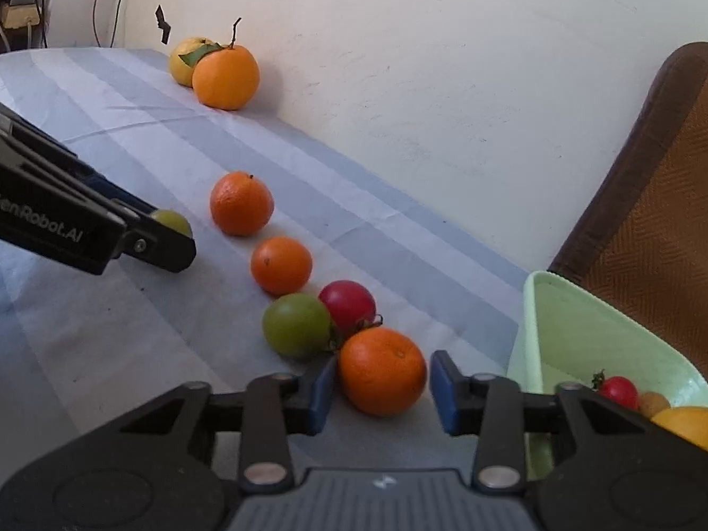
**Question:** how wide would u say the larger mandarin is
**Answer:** 37 mm.

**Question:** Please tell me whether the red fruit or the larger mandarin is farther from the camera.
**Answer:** The larger mandarin.

